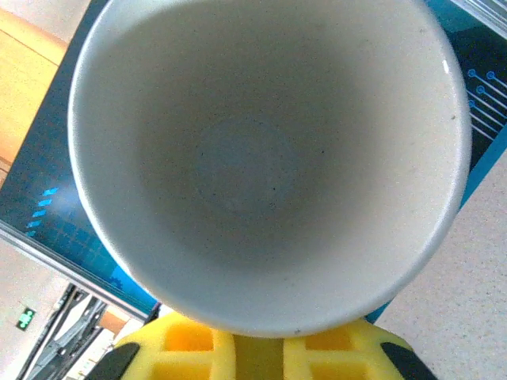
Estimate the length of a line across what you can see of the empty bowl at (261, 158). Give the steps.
Actual size ~ 8.0 cm
Edge pixels: (73, 169), (468, 169)
Size in the image = 468 - 73 = 395 px
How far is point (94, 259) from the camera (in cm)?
77.1
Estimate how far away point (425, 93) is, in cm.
6.7
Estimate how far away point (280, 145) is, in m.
0.137
